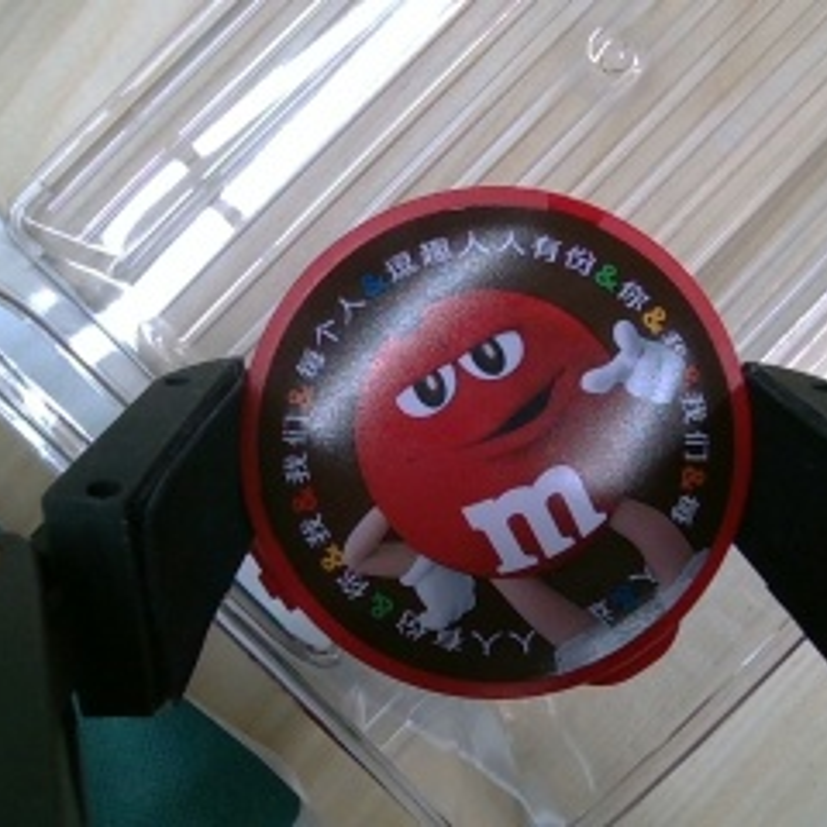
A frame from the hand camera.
how wide the round red candy tin at (497, 422) is? Report lengths in meters.
Answer:
0.062m
How far away does the round red candy tin at (497, 422) sit from the point where this was shot? Report lengths in meters.
Answer:
0.090m
